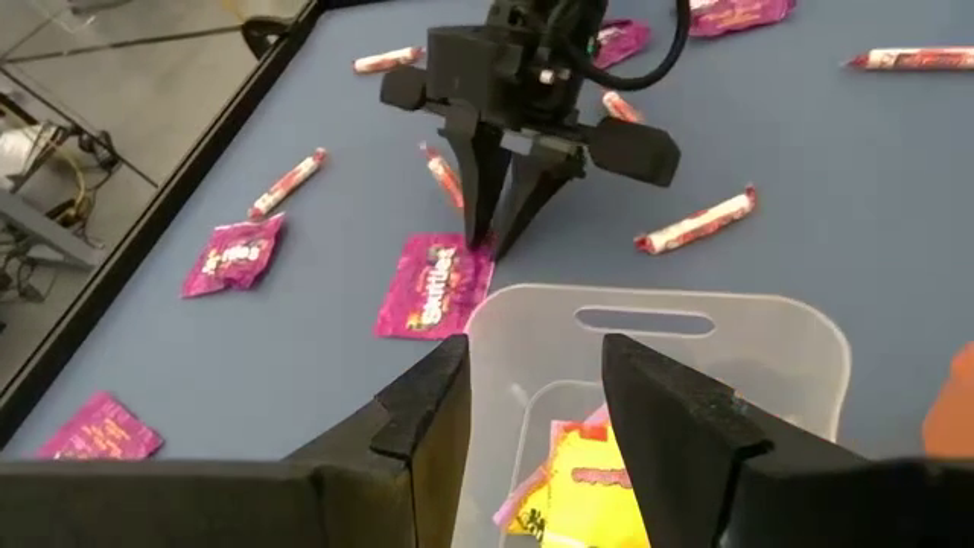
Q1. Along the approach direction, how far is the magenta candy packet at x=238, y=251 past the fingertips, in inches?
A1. approximately 11.2 in

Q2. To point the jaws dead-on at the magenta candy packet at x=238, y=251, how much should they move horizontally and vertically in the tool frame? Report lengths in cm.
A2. left 21.6 cm / down 6.0 cm

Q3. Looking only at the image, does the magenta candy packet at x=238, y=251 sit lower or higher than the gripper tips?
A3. higher

